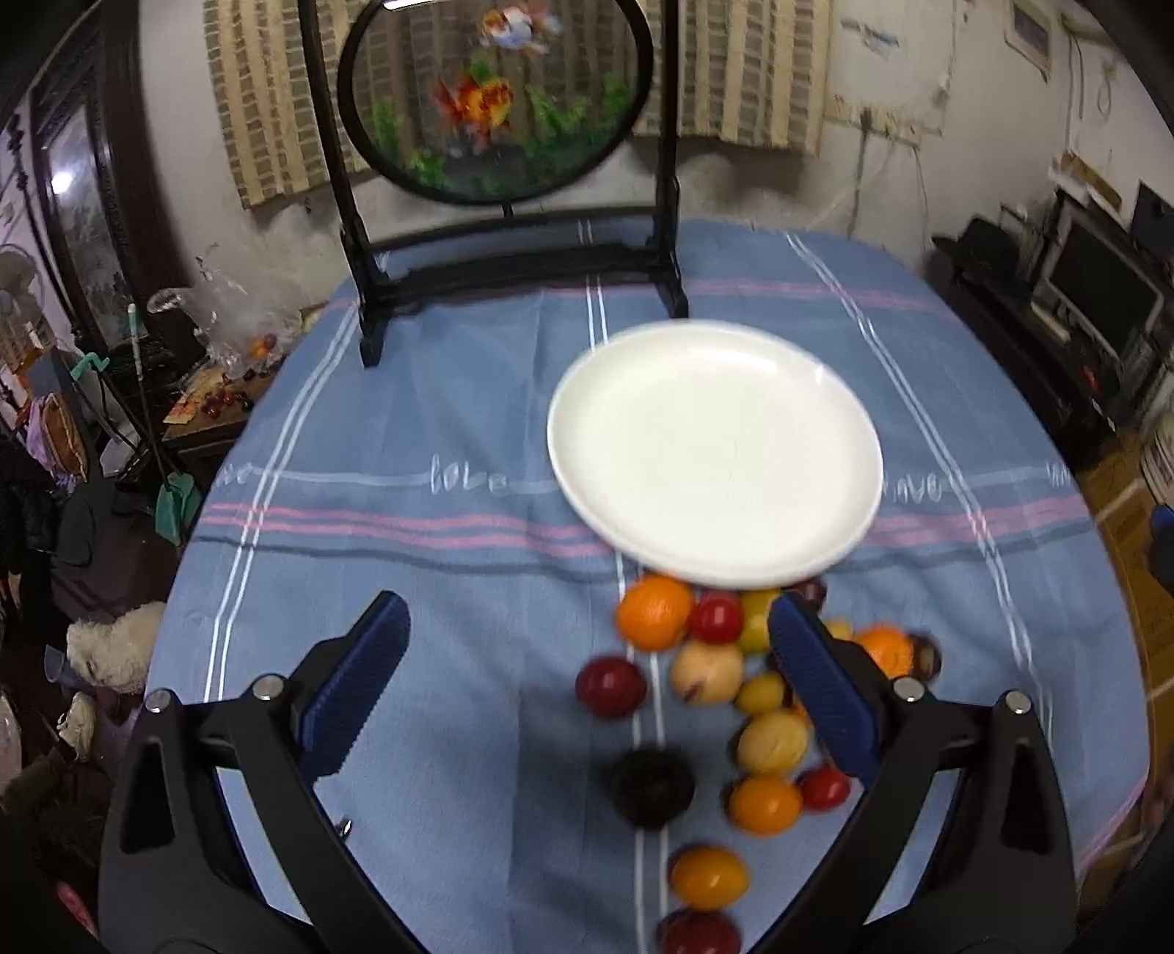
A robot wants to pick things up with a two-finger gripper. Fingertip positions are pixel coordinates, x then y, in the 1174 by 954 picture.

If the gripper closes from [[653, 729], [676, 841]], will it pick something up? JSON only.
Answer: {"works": true}

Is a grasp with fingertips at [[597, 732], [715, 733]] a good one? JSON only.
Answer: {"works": false, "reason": "slips"}

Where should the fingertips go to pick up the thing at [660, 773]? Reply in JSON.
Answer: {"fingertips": [[613, 837], [689, 740]]}

